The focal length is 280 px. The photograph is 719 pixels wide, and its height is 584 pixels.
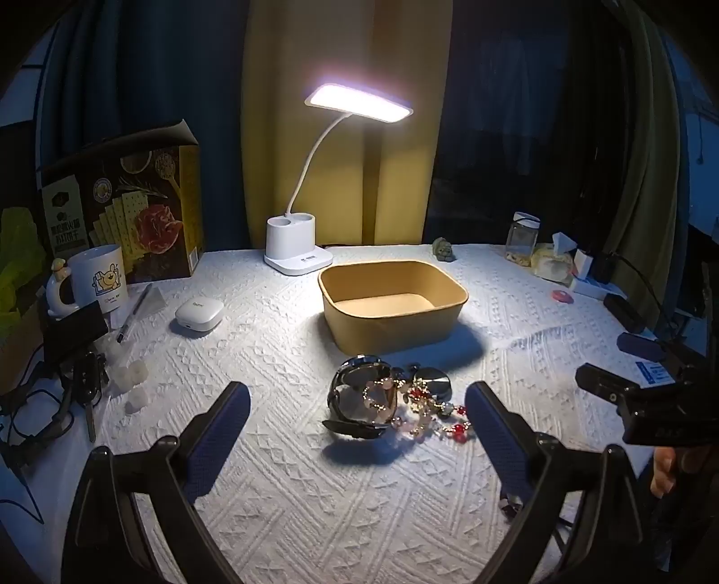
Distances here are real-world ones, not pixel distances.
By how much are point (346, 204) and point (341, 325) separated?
0.33 m

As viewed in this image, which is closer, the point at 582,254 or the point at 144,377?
the point at 144,377

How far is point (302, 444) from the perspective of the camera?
194 millimetres

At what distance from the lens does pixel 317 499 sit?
0.16 metres

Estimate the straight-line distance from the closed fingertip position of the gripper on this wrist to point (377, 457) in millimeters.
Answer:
102

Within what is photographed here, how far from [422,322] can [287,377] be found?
14.5 centimetres

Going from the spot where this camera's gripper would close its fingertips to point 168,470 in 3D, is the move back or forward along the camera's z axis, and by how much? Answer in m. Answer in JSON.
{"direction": "back", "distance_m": 0.079}

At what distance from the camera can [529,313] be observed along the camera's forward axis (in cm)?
38.3

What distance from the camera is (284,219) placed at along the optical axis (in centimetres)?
44.4

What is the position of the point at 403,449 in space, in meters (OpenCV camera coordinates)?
(0.038, 0.114, 0.198)

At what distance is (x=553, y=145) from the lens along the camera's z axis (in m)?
0.60

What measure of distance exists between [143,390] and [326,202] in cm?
43.2

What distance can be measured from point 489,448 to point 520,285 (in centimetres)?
47.4

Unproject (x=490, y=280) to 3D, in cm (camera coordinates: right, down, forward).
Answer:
(24.9, -4.7, 46.6)

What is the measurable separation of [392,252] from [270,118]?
0.35 metres

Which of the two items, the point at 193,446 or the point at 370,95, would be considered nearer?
the point at 193,446

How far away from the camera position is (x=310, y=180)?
45.9cm

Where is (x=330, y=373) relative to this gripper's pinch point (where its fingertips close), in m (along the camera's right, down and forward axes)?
(-0.025, 0.031, 0.132)

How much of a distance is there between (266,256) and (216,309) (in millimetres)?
178

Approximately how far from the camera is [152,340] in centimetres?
26.2

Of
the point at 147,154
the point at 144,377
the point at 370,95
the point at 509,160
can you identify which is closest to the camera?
the point at 144,377

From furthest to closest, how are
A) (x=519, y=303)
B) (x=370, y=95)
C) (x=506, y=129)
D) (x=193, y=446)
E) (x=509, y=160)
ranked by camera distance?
(x=509, y=160)
(x=506, y=129)
(x=519, y=303)
(x=370, y=95)
(x=193, y=446)

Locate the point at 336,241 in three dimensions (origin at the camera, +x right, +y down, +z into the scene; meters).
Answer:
(-0.039, -0.132, 0.550)

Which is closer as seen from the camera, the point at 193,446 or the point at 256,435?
the point at 193,446

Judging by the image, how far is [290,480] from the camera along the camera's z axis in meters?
0.17

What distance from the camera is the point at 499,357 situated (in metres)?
0.29

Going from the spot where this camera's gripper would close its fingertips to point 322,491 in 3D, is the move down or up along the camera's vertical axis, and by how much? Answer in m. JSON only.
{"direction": "down", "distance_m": 0.095}
